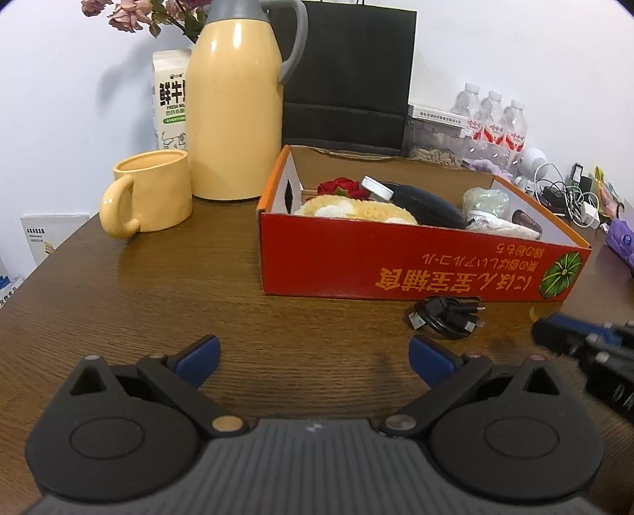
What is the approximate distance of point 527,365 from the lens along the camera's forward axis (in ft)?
0.250

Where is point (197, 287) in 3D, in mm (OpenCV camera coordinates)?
(-97, 19, 231)

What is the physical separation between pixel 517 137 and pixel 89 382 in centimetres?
74.6

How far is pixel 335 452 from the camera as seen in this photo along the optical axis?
1.98 inches

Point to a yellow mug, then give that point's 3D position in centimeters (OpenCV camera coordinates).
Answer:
(147,193), at (-18.1, -7.6, 27.7)

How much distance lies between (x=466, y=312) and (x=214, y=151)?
333mm

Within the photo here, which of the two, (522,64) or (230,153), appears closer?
(230,153)

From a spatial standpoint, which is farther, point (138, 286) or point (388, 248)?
point (138, 286)

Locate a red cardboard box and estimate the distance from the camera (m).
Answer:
[416,261], 0.207 m

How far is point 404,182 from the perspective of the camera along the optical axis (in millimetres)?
399

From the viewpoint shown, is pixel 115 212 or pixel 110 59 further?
pixel 110 59

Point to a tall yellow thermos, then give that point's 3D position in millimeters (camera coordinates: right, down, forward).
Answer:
(236,106), at (-96, -193, 316)

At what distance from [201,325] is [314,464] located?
17.0cm

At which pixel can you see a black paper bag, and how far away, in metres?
(349, 75), 0.419 metres

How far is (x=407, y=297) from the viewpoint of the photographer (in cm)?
22.9

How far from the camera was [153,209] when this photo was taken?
289 millimetres

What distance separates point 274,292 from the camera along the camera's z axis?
0.227m

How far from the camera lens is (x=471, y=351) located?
18.9 cm

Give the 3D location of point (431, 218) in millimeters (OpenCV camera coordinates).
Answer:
(102, -41, 244)

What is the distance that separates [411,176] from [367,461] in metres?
0.405

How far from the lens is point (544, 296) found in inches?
9.23

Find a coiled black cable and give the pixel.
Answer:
[444, 313]
